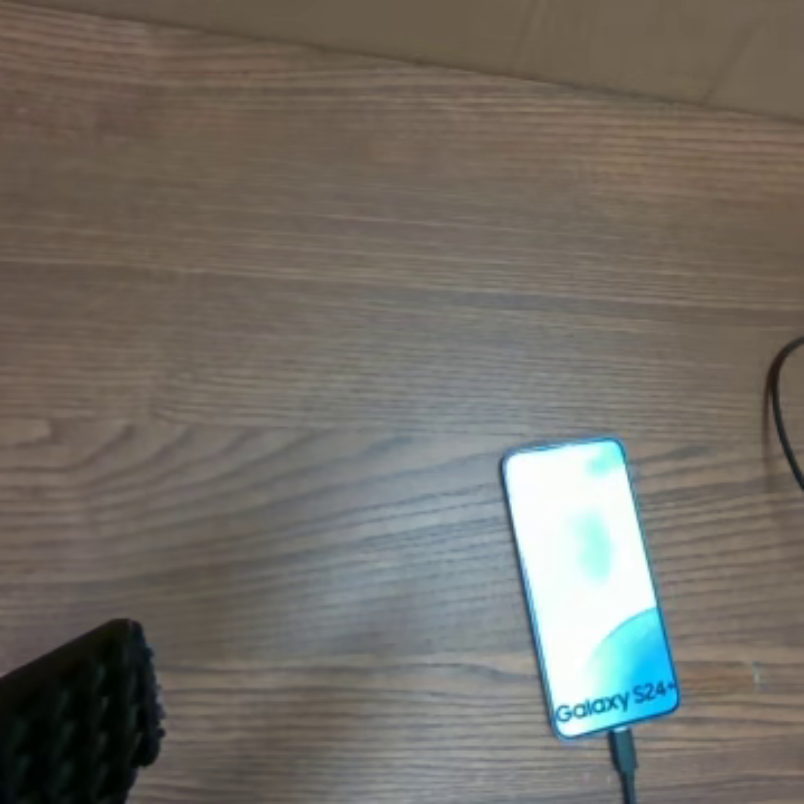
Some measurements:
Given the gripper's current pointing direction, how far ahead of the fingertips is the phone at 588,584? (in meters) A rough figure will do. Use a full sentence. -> Ignoring sideways offset, the phone at 588,584 is ahead of the fingertips along the gripper's axis by 0.25 meters.
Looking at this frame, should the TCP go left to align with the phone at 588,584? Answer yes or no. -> no
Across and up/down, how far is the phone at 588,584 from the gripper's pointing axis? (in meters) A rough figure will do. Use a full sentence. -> To center the phone at 588,584 on the tool axis, the gripper moves 0.05 meters to the right and 0.20 meters down.
